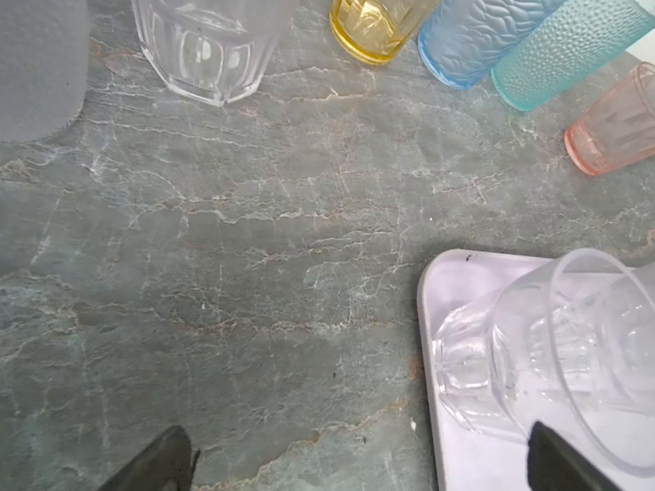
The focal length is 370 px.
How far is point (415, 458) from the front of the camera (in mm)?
196

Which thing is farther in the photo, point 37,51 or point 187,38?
point 187,38

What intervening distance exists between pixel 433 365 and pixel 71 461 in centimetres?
16.2

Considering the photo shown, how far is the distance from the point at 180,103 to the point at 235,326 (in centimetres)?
12.0

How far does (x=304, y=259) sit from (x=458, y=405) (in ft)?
0.363

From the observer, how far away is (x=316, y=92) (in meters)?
0.250

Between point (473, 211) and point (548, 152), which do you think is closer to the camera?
point (473, 211)

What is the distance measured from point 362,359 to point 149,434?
0.332 feet

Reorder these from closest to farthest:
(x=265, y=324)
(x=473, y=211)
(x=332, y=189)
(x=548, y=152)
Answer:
(x=265, y=324)
(x=332, y=189)
(x=473, y=211)
(x=548, y=152)

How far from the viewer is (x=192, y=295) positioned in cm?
18.3

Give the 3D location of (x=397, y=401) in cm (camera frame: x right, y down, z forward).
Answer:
(4.0, 7.9, 20.3)

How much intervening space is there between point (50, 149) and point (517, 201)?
0.305 m

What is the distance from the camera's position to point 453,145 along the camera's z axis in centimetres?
28.4

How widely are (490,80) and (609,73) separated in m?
0.244

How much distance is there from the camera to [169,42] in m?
0.182

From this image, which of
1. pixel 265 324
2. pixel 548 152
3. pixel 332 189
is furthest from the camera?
pixel 548 152

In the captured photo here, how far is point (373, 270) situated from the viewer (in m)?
0.222

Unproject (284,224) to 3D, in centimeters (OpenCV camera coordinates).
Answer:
(-2.3, -1.2, 21.2)

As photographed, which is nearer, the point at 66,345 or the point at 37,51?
the point at 37,51

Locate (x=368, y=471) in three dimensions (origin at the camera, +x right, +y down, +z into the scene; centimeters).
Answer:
(2.2, 10.4, 18.6)

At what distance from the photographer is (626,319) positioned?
170mm

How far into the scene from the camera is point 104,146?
0.627ft

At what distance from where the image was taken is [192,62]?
0.190m
